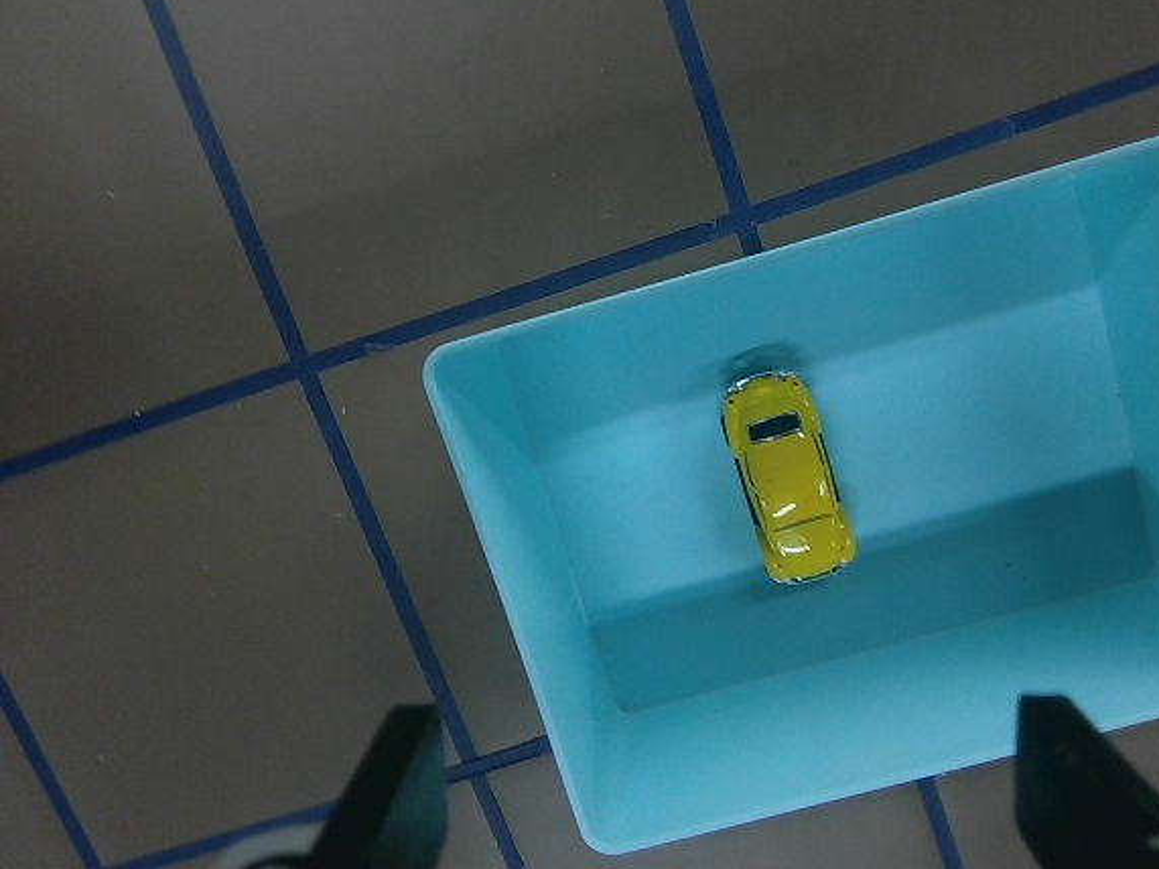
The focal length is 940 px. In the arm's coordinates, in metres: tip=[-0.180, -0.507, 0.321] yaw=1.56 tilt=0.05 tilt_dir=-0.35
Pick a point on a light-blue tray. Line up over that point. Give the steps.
Light-blue tray: pixel (1017, 350)
Where the gripper would land: (690, 402)
Offset right in the picture ≈ 0.167 m
Offset up in the picture ≈ 0.026 m
Picture right, in the arm's axes = (cos(yaw), sin(yaw)) = (cos(1.56), sin(1.56)) = (0.011, 1.000)
Picture up, in the arm's axes = (-sin(yaw), cos(yaw)) = (-1.000, 0.011)
Move = offset right × picture right + offset up × picture up = 0.167 × (0.011, 1.000) + 0.026 × (-1.000, 0.011) = (-0.024, 0.167) m
Target = tip + move = (-0.180, -0.507) + (-0.024, 0.167) = (-0.204, -0.340) m
Length of the move = √((-0.024)² + 0.167²) = 0.169 m
Lined up before the move (within 0.02 m)? 0.169 ≥ 0.02, so no
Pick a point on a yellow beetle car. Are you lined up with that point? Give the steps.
Yellow beetle car: pixel (768, 413)
Where the gripper would land: (690, 402)
Offset right in the picture ≈ 0.038 m
Offset up in the picture ≈ -0.001 m
Picture right, in the arm's axes = (cos(yaw), sin(yaw)) = (cos(1.56), sin(1.56)) = (0.011, 1.000)
Picture up, in the arm's axes = (-sin(yaw), cos(yaw)) = (-1.000, 0.011)
Move = offset right × picture right + offset up × picture up = 0.038 × (0.011, 1.000) + (-0.001) × (-1.000, 0.011) = (0.001, 0.038) m
Target = tip + move = (-0.180, -0.507) + (0.001, 0.038) = (-0.179, -0.469) m
Length of the move = √(0.001² + 0.038²) = 0.038 m
Lined up (within 0.02 m)? 0.038 ≥ 0.02, so no
